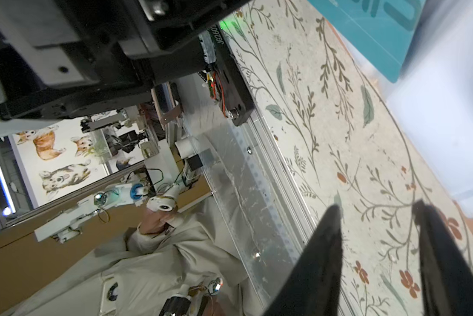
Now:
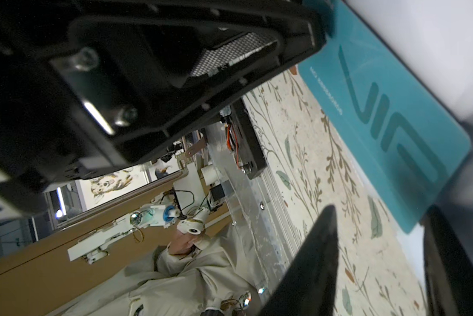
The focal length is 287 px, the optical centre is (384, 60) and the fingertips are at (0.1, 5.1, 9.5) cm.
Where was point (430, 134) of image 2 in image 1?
out of view
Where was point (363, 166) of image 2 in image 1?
[357, 46]
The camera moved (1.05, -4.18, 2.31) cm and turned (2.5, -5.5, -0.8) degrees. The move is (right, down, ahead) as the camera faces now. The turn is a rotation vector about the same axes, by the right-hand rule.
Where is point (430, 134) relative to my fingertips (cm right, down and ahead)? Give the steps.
Same point in image 1: out of view, so can't triangulate
Estimated depth ≈ 8.8 cm
Right of the camera ≈ 1.4 cm
Down from the camera ≈ 2.1 cm
Offset = (right, down, depth) − fingertips = (1.4, 2.1, 8.8) − (0.1, 5.1, 9.5) = (1.3, -3.0, -0.7) cm
If I closed now, would that point be between the fingertips? no
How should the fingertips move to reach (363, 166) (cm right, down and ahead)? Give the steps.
Same point in image 1: (357, 46)
Lens distortion: small, but non-square pixels can throw off triangulation
Estimated depth ≈ 12.2 cm
Right of the camera ≈ -0.9 cm
Down from the camera ≈ 4.2 cm
Offset = (right, down, depth) − fingertips = (-0.9, 4.2, 12.2) − (0.1, 5.1, 9.5) = (-1.0, -0.9, 2.7) cm
If I closed now, would that point be between the fingertips? no
